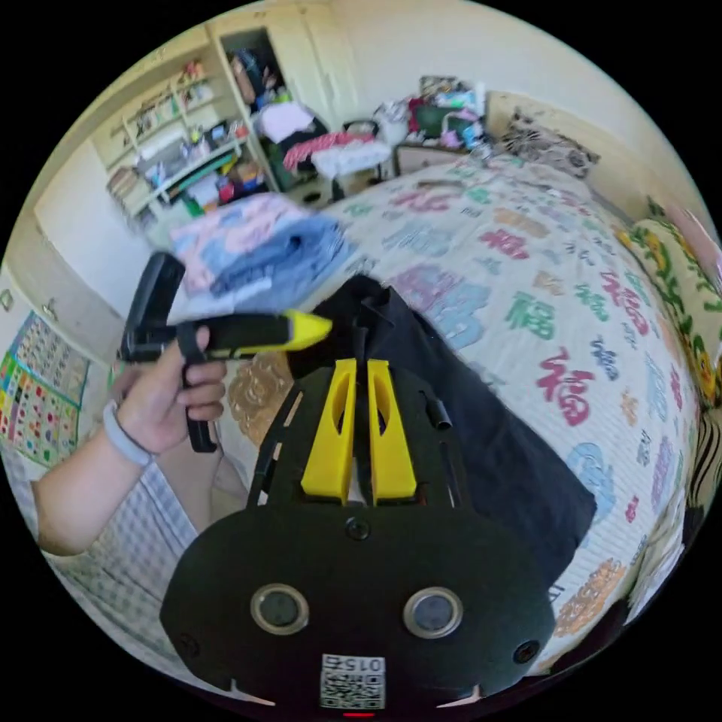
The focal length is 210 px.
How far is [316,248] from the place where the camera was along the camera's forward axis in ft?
1.011

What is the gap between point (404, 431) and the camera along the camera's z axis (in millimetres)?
77

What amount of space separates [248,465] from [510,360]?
1.126 feet

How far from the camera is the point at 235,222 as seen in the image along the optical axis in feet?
0.806

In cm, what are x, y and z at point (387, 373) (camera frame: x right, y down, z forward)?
(1.2, 0.4, 10.5)

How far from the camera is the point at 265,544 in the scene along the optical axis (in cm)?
3.8

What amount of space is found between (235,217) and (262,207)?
0.047 meters

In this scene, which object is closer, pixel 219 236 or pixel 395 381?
pixel 395 381

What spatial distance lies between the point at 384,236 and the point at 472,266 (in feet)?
0.603

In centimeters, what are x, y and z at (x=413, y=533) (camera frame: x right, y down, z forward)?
(1.3, 4.3, 4.3)

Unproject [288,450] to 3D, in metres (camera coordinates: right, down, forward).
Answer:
(-0.027, 0.030, 0.069)

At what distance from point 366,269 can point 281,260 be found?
139 millimetres

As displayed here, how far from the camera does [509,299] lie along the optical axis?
259mm

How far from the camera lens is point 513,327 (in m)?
0.239

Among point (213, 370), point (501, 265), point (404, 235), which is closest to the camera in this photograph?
point (213, 370)

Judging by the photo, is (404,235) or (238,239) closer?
(238,239)

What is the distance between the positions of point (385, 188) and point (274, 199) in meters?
0.438

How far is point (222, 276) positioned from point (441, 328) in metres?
0.304

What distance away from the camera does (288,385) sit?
0.262 m

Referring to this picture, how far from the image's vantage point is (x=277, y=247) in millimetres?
263

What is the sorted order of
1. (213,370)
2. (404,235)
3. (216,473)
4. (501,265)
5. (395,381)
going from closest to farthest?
(395,381)
(213,370)
(216,473)
(501,265)
(404,235)

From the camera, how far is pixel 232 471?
0.222 m

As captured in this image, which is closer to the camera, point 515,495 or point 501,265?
point 515,495
